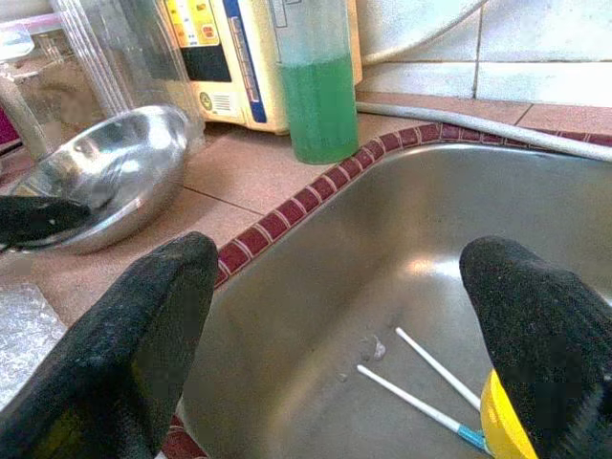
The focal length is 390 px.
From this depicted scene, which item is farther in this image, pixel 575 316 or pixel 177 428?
pixel 177 428

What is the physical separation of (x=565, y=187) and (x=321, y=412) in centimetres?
26.2

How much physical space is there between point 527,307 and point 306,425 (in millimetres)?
271

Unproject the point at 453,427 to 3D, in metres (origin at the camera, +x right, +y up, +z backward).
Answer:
(0.110, -0.148, -0.279)

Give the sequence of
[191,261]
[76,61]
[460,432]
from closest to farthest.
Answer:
[191,261] < [460,432] < [76,61]

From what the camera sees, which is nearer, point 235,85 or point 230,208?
point 230,208

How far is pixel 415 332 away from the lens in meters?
0.351

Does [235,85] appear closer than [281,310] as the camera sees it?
No

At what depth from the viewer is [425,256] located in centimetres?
38.1

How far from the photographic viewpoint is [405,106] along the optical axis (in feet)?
1.232

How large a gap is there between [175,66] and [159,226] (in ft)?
0.584

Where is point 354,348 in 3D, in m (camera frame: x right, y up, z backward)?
(0.045, -0.109, -0.342)

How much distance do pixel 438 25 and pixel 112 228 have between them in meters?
0.354

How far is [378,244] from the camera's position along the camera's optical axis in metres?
0.362

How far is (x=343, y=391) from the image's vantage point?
0.318 m

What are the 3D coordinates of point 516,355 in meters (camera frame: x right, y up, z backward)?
(0.043, -0.026, -0.076)

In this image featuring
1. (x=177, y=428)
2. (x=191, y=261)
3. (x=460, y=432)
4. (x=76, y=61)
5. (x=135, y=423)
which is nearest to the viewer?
(x=135, y=423)

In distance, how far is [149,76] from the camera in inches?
14.35

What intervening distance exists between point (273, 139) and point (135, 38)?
0.154 metres

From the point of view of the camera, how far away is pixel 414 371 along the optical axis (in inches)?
12.67

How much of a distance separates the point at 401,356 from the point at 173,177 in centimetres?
24.2

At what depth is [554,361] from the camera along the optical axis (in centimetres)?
6.5

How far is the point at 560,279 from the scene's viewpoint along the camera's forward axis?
7.0 cm
